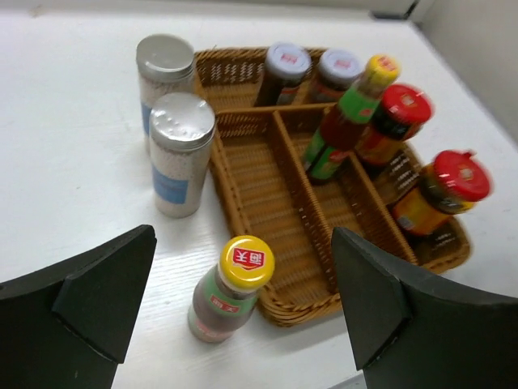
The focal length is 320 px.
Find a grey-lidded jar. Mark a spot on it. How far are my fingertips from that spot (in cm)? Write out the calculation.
Where the fingertips would meet: at (241, 233), depth ≈ 14.9 cm
Grey-lidded jar: at (182, 119), depth ≈ 27.7 cm
Forward = object depth - fingertip depth = 27.7 - 14.9 = 12.8 cm
Right of the fingertips ≈ -5.6 cm
Down from the fingertips ≈ -8.5 cm
Distance = sqrt(forward^2 + right^2 + down^2) = sqrt(12.8^2 + (-5.6)^2 + (-8.5)^2) = 16.4 cm
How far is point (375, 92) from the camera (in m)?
0.323
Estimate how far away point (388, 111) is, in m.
0.377
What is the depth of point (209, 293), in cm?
22.3
